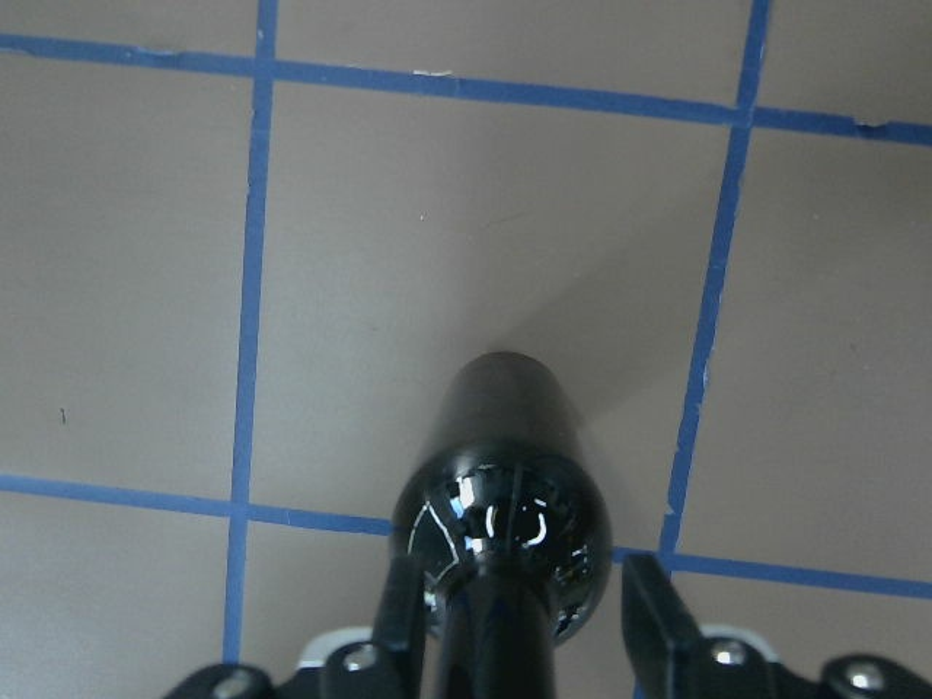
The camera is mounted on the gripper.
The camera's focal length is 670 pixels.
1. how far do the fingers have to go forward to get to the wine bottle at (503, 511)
About 0.034 metres.
